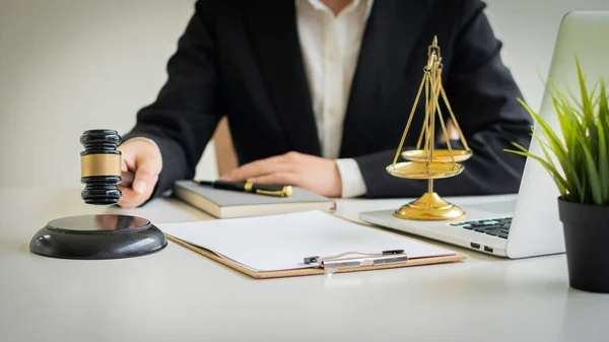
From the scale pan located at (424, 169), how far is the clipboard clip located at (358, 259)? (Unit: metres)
roughly 0.20 metres
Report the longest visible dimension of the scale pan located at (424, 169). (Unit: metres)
Estimated 0.08 metres.
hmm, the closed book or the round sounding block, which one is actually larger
That would be the closed book.
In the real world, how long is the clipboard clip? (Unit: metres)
It comes to about 0.10 metres.
